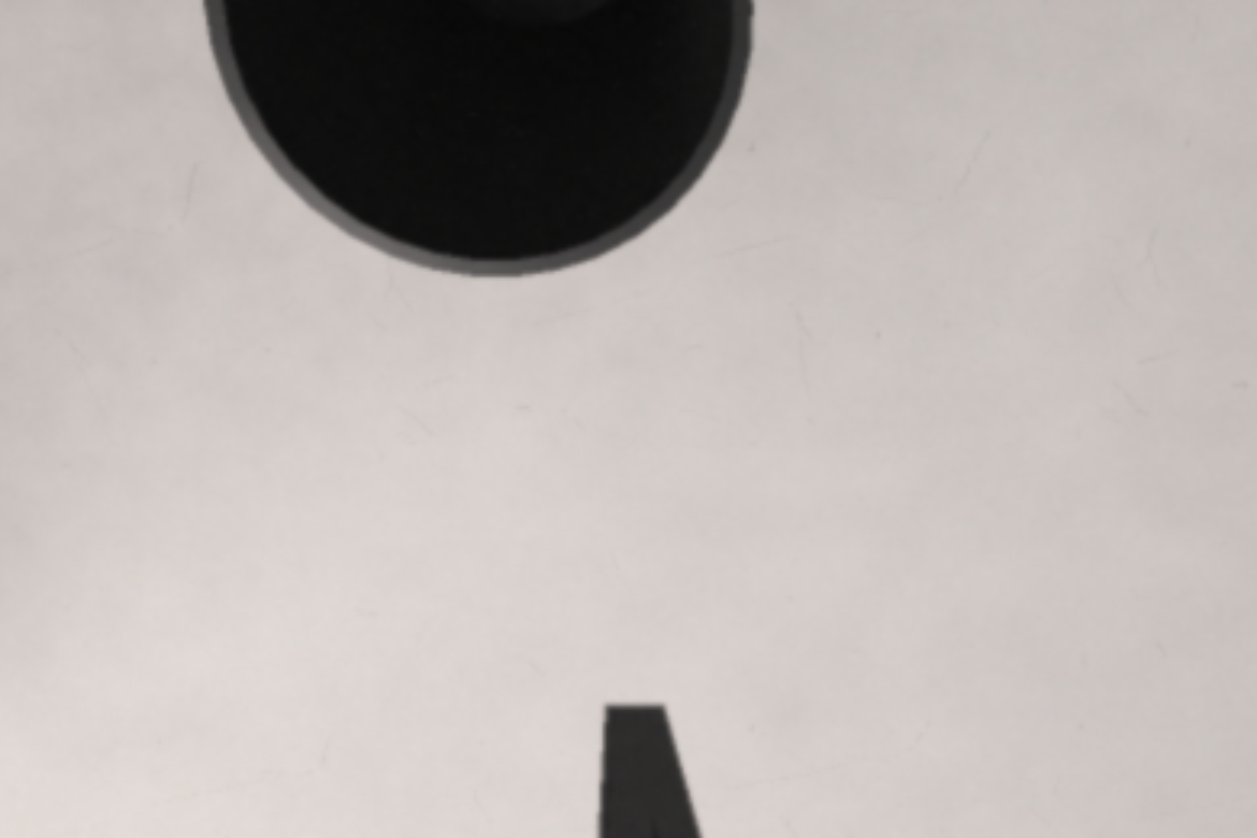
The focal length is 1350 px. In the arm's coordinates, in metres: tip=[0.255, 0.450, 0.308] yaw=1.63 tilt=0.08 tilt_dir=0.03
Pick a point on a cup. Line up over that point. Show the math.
Cup: at (481, 56)
Going straight down, the gripper lands at: (491, 28)
Gap right in the image ~ -0.001 m
Gap up in the image ~ -0.002 m
Image right, in the arm's axes = (cos(yaw), sin(yaw)) = (cos(1.63), sin(1.63)) = (-0.059, 0.998)
Image up, in the arm's axes = (-sin(yaw), cos(yaw)) = (-0.998, -0.059)
Move = gap right * image right + gap up * image up = -0.001 * (-0.059, 0.998) + (-0.002) * (-0.998, -0.059) = (0.002, -0.001) m
Target = tip + move = (0.255, 0.450) + (0.002, -0.001) = (0.257, 0.449) m
Length of the move = sqrt(0.002**2 + (-0.001)**2) = 0.002 m
Lined up to begin with (within 0.02 m)? 0.002 < 0.02, so yes
